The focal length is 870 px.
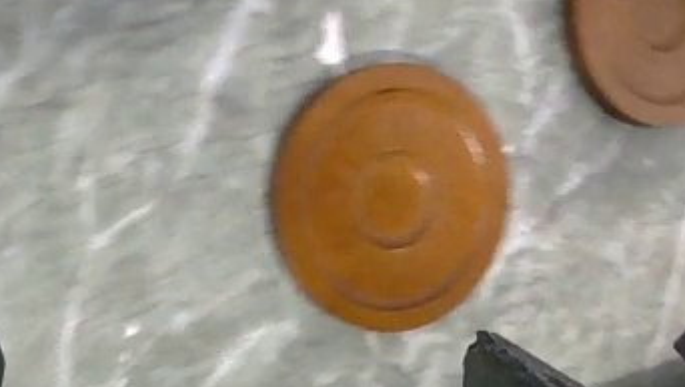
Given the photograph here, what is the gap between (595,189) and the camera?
16.54 inches

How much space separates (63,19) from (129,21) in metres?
0.024

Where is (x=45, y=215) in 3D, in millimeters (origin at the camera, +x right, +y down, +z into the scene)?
(-107, 8, 303)

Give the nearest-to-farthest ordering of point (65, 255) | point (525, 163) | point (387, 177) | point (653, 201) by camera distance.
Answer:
point (65, 255) < point (387, 177) < point (525, 163) < point (653, 201)

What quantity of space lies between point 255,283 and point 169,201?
0.049 meters

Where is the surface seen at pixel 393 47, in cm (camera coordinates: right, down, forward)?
(2.0, -6.0, 36.5)

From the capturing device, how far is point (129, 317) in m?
0.318

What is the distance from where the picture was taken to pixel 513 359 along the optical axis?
0.127 metres

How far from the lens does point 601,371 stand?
0.429 metres

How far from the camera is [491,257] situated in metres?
0.384

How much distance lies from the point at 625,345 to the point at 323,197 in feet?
0.613

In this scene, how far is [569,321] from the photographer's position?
16.46 inches

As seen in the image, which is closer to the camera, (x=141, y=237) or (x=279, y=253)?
(x=141, y=237)

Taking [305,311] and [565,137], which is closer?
[305,311]

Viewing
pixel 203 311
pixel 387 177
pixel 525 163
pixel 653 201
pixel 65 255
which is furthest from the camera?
pixel 653 201

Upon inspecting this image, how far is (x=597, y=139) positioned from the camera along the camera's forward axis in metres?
0.419

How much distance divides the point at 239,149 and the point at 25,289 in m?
0.097

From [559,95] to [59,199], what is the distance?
230 millimetres

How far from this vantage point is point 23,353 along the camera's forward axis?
30.1 cm

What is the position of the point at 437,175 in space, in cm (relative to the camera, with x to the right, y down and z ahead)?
(3.9, -0.7, 37.0)

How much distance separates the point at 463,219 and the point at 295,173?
0.081 m

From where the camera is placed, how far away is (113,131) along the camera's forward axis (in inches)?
12.31
